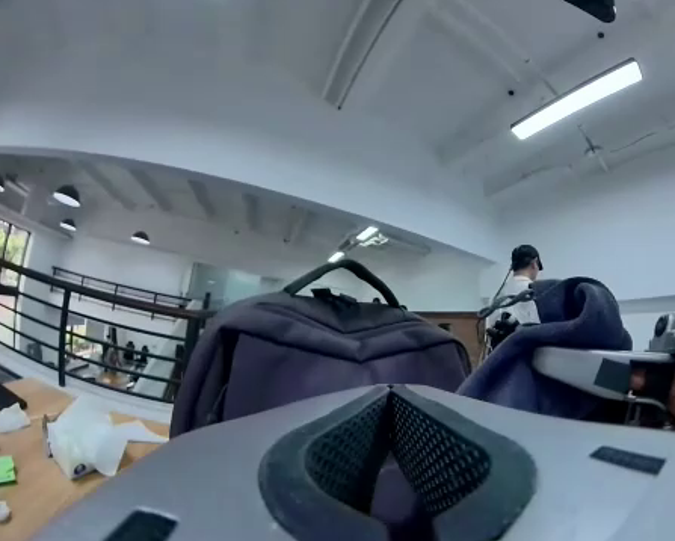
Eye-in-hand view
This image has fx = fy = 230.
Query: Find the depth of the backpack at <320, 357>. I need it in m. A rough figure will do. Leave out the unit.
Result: 0.2
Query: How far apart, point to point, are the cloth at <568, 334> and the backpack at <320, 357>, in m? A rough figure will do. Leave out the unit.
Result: 0.2
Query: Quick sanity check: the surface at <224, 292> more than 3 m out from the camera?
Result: Yes.
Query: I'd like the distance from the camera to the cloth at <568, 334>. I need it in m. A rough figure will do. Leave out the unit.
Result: 0.1
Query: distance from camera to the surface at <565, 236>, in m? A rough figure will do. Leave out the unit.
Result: 2.0
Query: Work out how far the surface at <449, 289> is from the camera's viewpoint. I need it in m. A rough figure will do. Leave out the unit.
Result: 3.9
